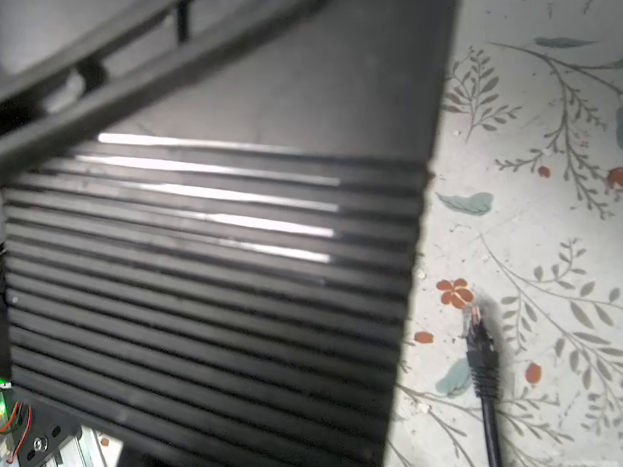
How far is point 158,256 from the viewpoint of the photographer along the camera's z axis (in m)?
0.063

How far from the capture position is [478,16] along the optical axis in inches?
12.81

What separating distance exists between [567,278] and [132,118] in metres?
0.270

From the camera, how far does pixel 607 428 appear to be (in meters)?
0.266

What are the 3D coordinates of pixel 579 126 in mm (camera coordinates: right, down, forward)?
(135, -56, 296)

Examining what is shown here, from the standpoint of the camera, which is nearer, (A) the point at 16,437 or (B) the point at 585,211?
(B) the point at 585,211

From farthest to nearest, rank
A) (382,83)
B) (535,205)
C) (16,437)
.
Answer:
(16,437) > (535,205) > (382,83)

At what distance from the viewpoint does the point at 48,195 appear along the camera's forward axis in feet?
0.207

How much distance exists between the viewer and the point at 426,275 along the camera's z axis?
11.85 inches

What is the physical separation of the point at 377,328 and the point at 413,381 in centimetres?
24.2

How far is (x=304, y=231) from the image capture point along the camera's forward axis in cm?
6.0

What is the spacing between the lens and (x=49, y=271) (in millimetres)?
66

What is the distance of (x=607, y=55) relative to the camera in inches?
11.81

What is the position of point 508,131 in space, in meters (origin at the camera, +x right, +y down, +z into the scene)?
(0.107, -0.057, 0.306)

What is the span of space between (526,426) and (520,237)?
8.9 centimetres

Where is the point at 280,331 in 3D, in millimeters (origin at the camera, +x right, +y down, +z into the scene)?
(-5, 12, 64)

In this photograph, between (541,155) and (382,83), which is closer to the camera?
(382,83)

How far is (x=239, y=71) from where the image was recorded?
2.16 inches

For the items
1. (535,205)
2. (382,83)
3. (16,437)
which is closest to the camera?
(382,83)

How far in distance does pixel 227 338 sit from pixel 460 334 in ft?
0.797

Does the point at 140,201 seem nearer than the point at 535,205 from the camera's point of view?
Yes

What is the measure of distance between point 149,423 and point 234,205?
37 millimetres

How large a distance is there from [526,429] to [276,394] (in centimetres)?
24.1
